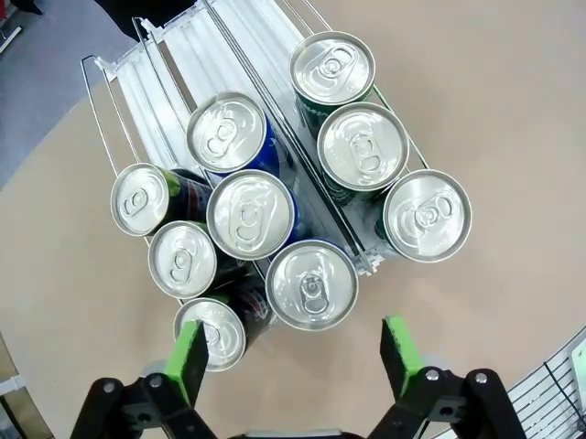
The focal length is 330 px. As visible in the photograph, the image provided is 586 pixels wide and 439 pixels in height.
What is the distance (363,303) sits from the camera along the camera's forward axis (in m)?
0.32

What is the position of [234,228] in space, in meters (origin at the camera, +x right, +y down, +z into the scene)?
(-0.034, 0.003, 0.185)

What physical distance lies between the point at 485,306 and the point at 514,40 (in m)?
0.32

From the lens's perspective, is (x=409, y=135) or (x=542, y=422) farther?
(x=542, y=422)

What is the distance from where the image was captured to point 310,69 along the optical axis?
0.603 feet

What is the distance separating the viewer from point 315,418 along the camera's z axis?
31.9cm

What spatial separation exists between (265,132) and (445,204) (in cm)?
11.1

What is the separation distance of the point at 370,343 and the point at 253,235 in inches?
7.90

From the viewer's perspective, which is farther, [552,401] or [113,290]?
[552,401]

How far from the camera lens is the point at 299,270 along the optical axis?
18.0 cm

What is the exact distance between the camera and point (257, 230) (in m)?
0.18

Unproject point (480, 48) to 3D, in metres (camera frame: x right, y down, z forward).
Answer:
(0.214, -0.201, 0.299)

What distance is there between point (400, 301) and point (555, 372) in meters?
0.40

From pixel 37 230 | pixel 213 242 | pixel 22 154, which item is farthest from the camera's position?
pixel 22 154

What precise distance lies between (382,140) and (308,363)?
244 mm

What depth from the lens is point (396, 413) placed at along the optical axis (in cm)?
7.9

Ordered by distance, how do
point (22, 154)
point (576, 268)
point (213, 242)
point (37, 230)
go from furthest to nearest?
point (22, 154) > point (37, 230) > point (576, 268) > point (213, 242)

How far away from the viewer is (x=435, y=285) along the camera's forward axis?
0.31 meters

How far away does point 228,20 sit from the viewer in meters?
0.33

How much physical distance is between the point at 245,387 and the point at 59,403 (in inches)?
13.53

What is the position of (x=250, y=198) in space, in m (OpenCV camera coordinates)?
(-0.025, -0.013, 0.185)

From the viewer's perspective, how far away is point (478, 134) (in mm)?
300

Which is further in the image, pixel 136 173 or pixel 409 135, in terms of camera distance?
pixel 409 135
